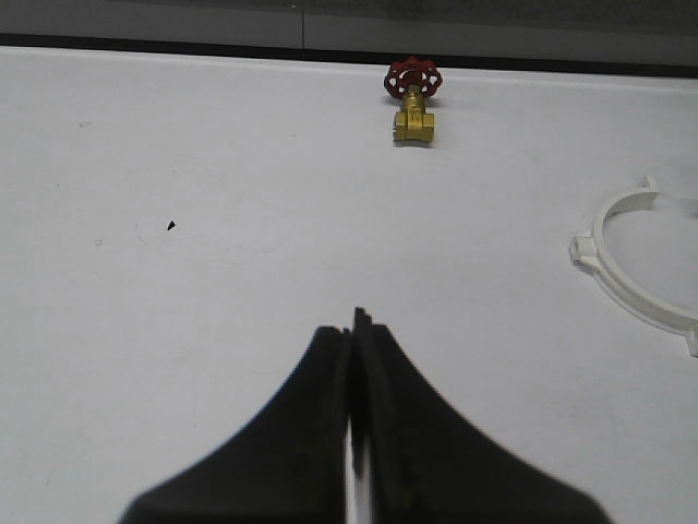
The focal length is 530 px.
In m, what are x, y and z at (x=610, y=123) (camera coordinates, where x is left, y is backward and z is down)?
(-0.241, -0.500, -0.105)

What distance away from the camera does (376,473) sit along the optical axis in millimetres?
72

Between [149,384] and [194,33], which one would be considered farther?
[194,33]

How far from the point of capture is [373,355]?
104 mm

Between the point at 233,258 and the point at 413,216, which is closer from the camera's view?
the point at 233,258

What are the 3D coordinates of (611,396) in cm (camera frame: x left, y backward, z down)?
(-15.9, -32.9, 9.7)

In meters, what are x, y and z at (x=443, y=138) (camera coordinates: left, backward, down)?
(-0.084, -0.482, -0.090)

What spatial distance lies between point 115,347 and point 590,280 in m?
0.326

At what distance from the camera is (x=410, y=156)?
1.526 feet

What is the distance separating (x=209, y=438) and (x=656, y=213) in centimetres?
37.0

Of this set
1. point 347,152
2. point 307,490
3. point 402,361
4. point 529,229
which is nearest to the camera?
point 307,490

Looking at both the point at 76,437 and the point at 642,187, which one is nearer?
the point at 76,437

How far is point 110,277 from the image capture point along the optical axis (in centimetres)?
37.3

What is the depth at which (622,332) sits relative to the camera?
1.175 ft

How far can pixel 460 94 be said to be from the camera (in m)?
0.524

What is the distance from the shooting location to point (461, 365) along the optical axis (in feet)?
1.115

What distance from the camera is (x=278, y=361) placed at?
337 millimetres

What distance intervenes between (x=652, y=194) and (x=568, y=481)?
239 millimetres

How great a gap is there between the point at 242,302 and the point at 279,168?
134 millimetres

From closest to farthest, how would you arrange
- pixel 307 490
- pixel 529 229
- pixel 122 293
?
1. pixel 307 490
2. pixel 122 293
3. pixel 529 229

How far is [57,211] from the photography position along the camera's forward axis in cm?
41.1

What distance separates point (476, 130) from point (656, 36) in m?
0.206

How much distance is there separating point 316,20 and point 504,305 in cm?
33.4
